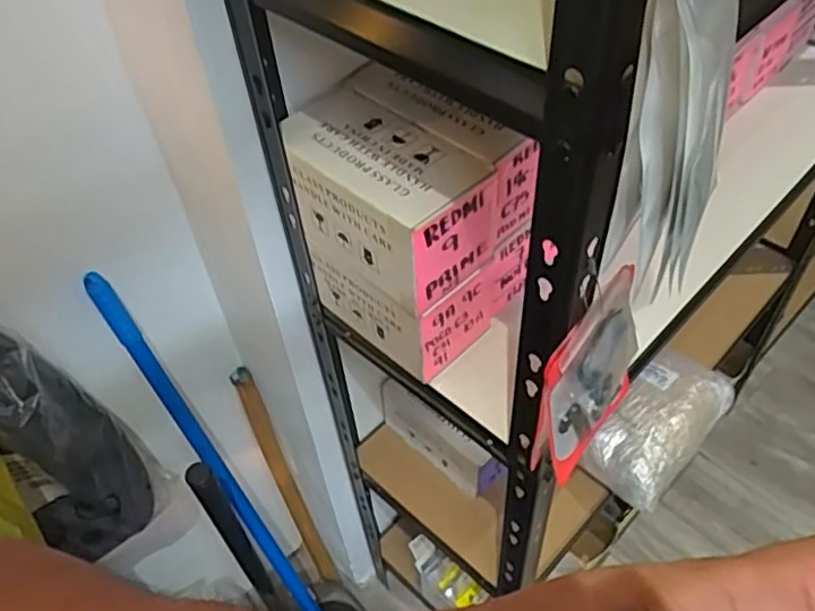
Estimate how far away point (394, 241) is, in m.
0.56
